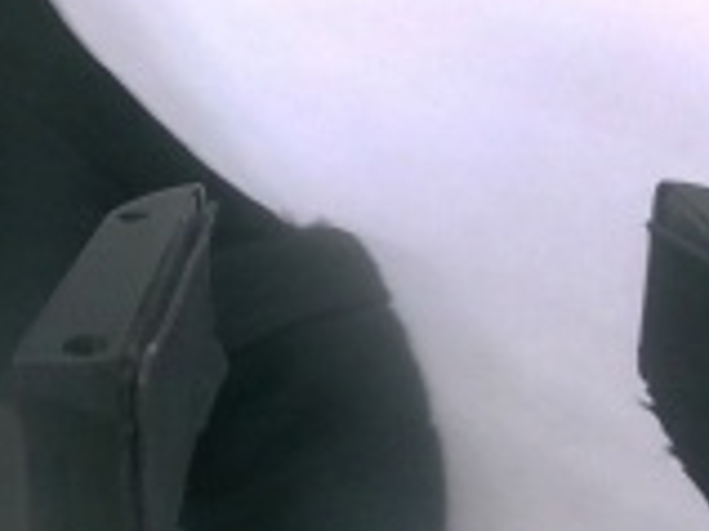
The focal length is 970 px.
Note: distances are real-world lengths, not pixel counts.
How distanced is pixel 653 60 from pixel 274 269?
0.090m

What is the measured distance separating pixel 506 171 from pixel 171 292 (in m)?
0.110

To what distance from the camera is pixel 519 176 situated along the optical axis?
0.590ft

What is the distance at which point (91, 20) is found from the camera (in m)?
0.212

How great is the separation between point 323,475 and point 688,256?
2.31 inches

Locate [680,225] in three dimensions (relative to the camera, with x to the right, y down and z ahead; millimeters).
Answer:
(32, -4, 96)

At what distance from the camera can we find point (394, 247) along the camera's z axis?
0.571 ft

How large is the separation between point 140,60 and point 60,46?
2.4cm

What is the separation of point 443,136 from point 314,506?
0.278ft

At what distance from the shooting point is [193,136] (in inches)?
7.56

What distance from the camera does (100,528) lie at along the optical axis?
0.228ft

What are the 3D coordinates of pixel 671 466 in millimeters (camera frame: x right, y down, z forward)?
(48, 30, 150)

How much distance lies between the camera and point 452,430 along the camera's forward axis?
0.511 feet

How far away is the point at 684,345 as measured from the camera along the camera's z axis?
95mm

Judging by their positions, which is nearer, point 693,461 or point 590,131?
point 693,461

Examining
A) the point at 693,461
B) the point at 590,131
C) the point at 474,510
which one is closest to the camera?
the point at 693,461

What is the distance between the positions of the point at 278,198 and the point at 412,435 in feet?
0.182

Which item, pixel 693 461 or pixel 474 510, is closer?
pixel 693 461

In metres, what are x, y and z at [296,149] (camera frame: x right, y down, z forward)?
(-0.011, -0.023, 0.188)

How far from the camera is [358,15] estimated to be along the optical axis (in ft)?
0.674

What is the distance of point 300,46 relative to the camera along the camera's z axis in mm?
202

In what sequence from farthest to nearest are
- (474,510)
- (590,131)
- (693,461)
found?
1. (590,131)
2. (474,510)
3. (693,461)

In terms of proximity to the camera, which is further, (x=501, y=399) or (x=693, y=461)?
(x=501, y=399)
